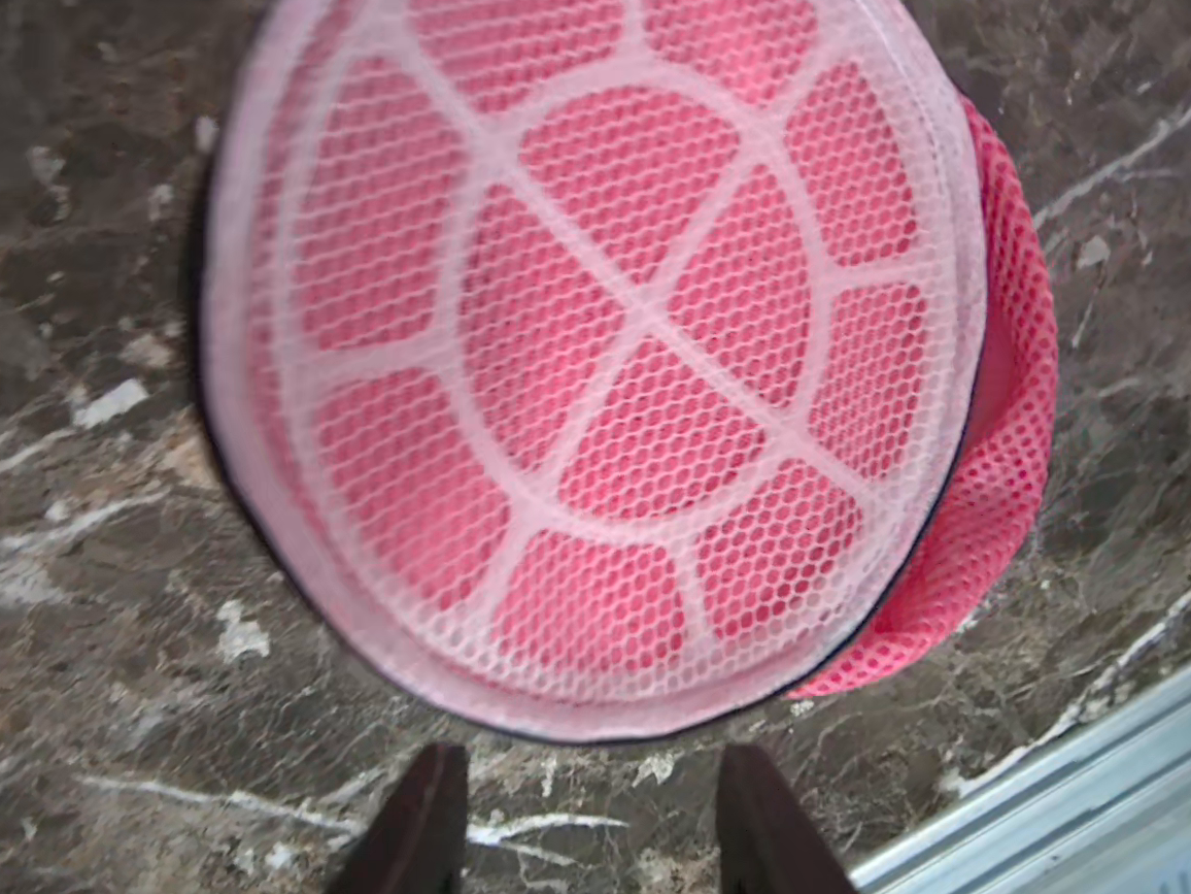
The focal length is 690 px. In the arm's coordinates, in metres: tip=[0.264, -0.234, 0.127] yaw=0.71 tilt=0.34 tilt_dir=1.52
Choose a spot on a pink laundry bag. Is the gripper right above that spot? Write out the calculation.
Pink laundry bag: pixel (632, 310)
Going straight down, the gripper lands at: (538, 605)
Offset right in the image ≈ 0.022 m
Offset up in the image ≈ 0.053 m
Image right, in the arm's axes = (cos(yaw), sin(yaw)) = (cos(0.71), sin(0.71)) = (0.758, 0.652)
Image up, in the arm's axes = (-sin(yaw), cos(yaw)) = (-0.652, 0.758)
Move = offset right · image right + offset up · image up = 0.022 · (0.758, 0.652) + 0.053 · (-0.652, 0.758) = (-0.018, 0.055) m
New position = tip + move = (0.264, -0.234) + (-0.018, 0.055) = (0.246, -0.179) m
Length of the move = √((-0.018)² + 0.055²) = 0.058 m
Lined up (within 0.02 m)? 0.058 ≥ 0.02, so no
